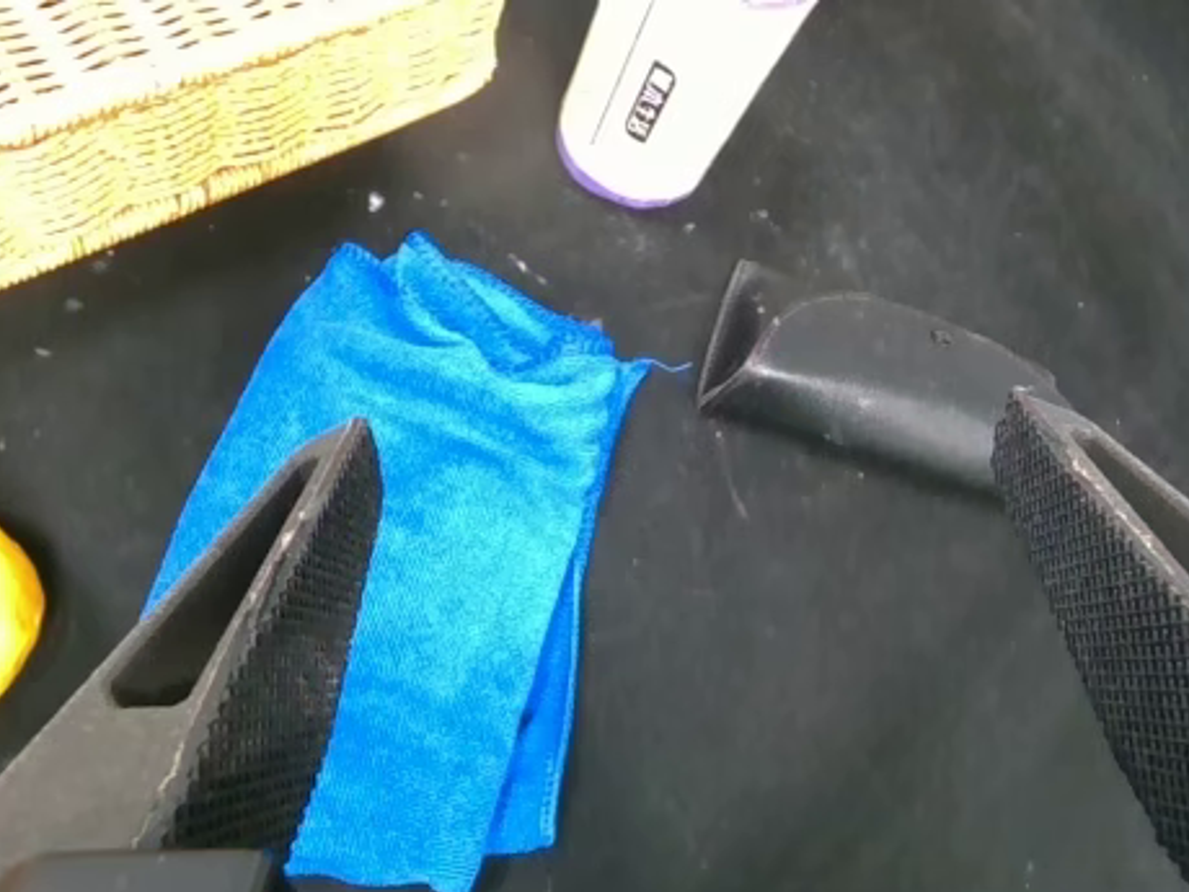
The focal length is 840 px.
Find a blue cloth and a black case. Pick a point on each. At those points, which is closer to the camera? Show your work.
Blue cloth: at (430, 570), depth ≈ 24.2 cm
Black case: at (895, 402), depth ≈ 30.9 cm
Comparison: 24.2 < 30.9
Closer to the camera: blue cloth
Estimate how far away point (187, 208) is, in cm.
27.6
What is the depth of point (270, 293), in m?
0.279
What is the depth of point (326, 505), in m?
0.102
